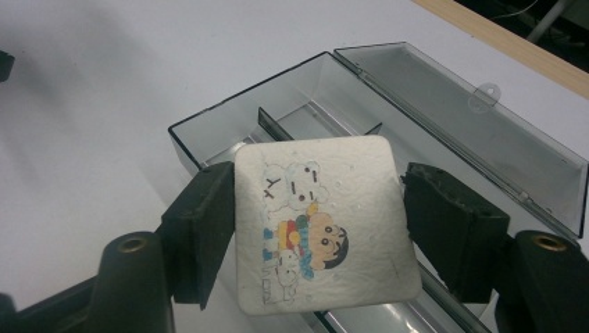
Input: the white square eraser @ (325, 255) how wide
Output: 0.049 meters
